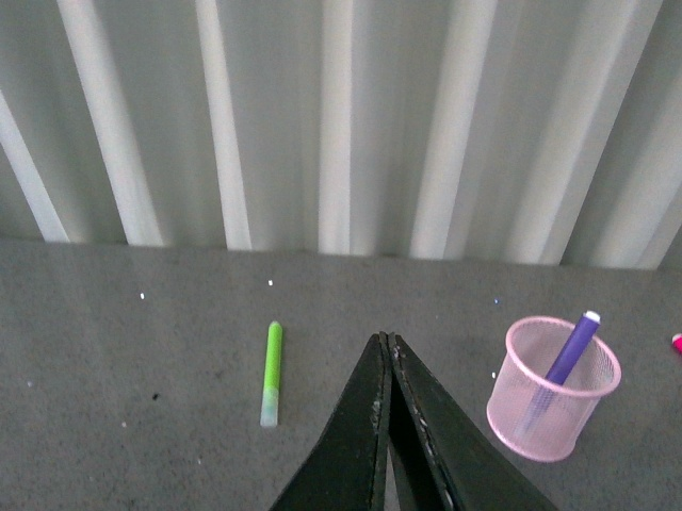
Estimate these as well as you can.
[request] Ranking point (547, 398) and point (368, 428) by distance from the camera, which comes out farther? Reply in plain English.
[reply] Checking point (547, 398) against point (368, 428), the farther from the camera turns out to be point (547, 398).
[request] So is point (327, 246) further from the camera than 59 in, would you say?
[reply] Nope.
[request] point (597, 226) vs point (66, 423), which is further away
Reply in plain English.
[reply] Depth comparison of point (597, 226) and point (66, 423): the farther is point (597, 226).
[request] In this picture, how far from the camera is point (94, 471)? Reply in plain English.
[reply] Point (94, 471) has a depth from the camera of 14.0 in.
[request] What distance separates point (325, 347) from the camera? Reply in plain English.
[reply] The range from the camera to point (325, 347) is 19.2 in.
